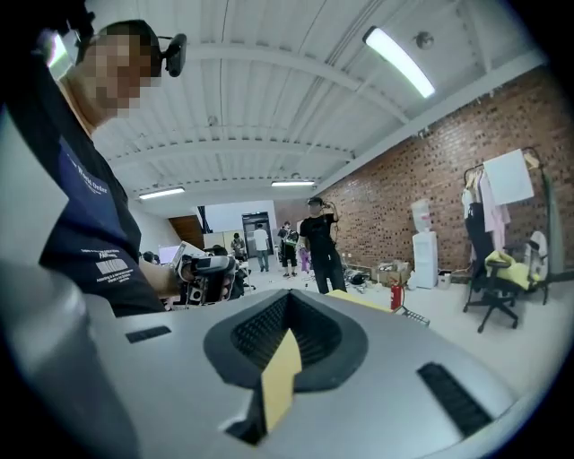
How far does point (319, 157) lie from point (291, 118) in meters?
1.183

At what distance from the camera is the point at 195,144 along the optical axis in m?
1.812

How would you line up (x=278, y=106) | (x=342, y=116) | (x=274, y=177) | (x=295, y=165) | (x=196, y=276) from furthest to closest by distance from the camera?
(x=274, y=177) > (x=295, y=165) > (x=342, y=116) > (x=278, y=106) > (x=196, y=276)

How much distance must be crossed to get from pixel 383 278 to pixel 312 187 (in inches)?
144.86

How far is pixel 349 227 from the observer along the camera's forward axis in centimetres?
337.0

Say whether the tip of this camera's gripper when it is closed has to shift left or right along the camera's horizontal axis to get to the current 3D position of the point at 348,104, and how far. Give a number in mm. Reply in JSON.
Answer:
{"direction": "right", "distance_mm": 892}

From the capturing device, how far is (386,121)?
178.7 cm

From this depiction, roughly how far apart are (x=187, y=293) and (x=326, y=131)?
2829mm

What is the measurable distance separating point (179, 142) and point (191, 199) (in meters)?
2.177

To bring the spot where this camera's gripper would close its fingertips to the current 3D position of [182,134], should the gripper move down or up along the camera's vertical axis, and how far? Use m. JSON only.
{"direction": "up", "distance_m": 1.481}

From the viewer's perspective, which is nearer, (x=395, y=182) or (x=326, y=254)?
(x=326, y=254)

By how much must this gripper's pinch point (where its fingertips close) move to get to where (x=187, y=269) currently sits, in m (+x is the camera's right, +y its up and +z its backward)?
(-0.202, -0.039, -0.129)

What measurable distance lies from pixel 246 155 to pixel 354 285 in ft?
11.060

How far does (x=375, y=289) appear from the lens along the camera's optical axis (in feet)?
6.464

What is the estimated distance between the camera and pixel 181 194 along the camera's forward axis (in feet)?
10.938

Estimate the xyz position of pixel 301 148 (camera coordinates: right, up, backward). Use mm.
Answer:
(257, 1528, -2475)

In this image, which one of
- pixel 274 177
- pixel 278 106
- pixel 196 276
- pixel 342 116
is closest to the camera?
pixel 196 276

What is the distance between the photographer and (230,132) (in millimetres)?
1841

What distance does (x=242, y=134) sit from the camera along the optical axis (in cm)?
195.4

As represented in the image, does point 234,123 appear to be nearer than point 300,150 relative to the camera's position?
Yes

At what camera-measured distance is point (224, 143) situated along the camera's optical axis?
198.6 centimetres

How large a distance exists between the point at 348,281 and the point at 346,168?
2.697 m

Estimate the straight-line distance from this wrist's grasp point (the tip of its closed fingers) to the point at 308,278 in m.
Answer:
3.466

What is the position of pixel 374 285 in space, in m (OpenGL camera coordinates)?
(1.488, -1.052, -2.017)

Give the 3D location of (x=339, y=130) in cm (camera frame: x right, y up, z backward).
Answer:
(93.6, 175.6, -212.5)

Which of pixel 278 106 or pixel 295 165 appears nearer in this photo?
pixel 278 106

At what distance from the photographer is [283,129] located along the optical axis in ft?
6.630
